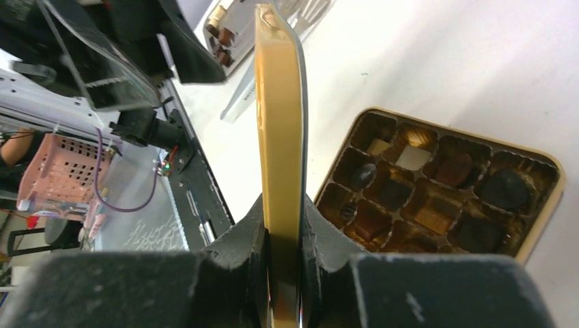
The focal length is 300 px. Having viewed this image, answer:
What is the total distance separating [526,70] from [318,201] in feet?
0.779

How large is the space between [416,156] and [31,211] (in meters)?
1.070

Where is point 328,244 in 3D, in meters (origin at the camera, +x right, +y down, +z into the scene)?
(0.011, 0.022, 0.082)

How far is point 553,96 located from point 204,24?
74.3 cm

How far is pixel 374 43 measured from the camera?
40.2 cm

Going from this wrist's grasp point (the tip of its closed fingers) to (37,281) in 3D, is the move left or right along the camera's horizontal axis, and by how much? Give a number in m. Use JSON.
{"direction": "left", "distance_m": 0.026}

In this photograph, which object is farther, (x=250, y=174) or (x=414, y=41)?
(x=250, y=174)

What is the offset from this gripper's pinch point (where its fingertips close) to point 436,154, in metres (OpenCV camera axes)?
(0.136, -0.027, 0.117)

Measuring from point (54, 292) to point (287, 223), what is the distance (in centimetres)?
6.4

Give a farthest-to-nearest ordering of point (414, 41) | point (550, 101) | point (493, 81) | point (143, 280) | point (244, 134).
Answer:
1. point (244, 134)
2. point (414, 41)
3. point (493, 81)
4. point (550, 101)
5. point (143, 280)

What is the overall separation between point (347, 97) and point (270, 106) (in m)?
0.352

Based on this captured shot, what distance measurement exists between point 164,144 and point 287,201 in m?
0.644

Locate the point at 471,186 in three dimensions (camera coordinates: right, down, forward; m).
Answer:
(0.158, 0.018, 0.253)

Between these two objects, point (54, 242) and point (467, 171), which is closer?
point (467, 171)

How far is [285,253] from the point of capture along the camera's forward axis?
94mm

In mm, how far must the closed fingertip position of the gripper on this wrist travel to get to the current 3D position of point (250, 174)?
354

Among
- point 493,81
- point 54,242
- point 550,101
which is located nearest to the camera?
point 550,101

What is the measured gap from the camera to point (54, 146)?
33.90 inches

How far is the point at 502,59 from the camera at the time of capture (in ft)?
0.961

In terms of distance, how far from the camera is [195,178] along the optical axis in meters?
0.602

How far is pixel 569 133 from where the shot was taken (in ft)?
0.803

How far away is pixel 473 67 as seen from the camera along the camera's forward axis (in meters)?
0.309

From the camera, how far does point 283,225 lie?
90mm

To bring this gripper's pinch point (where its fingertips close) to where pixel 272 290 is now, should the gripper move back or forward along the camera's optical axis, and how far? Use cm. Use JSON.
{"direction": "back", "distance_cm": 5.1}

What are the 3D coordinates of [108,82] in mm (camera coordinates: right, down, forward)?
(-149, -69, 243)

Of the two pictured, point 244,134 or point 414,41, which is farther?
point 244,134

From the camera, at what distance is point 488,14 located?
31.4 centimetres
